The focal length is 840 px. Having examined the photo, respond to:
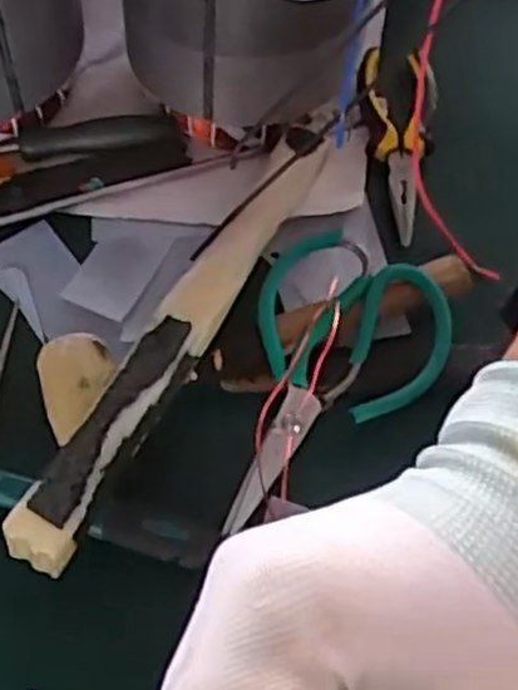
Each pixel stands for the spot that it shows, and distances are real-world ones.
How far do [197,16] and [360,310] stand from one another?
0.613 ft

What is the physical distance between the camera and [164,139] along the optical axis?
1.824ft

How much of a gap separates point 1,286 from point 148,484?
17.1 centimetres

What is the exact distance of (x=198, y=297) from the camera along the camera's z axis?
458mm

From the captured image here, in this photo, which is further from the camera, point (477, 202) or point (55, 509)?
point (477, 202)

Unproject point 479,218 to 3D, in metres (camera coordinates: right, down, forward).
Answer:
(0.154, -0.089, 0.610)

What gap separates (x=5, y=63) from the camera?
48.5 centimetres

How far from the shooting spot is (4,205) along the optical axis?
1.687 ft

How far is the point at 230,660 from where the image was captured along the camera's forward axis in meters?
0.18

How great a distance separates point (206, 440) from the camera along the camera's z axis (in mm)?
579

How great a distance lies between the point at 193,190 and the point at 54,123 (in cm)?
10.8

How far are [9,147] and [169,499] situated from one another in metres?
0.27

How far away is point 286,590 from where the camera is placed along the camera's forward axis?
186 mm

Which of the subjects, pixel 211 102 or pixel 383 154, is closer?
pixel 211 102

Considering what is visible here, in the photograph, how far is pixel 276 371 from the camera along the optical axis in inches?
19.17

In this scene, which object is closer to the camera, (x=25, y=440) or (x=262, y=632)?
(x=262, y=632)

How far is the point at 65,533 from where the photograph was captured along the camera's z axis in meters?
0.37

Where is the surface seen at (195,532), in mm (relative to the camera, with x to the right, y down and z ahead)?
(-33, 96, 433)

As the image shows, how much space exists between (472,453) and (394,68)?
18.03 inches

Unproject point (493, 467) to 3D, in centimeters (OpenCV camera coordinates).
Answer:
(5.6, 3.0, 21.2)

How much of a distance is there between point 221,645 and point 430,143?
0.45 meters

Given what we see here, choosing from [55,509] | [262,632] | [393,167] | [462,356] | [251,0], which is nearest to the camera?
[262,632]

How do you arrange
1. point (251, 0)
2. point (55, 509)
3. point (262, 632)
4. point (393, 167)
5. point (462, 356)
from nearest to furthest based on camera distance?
point (262, 632)
point (55, 509)
point (251, 0)
point (462, 356)
point (393, 167)
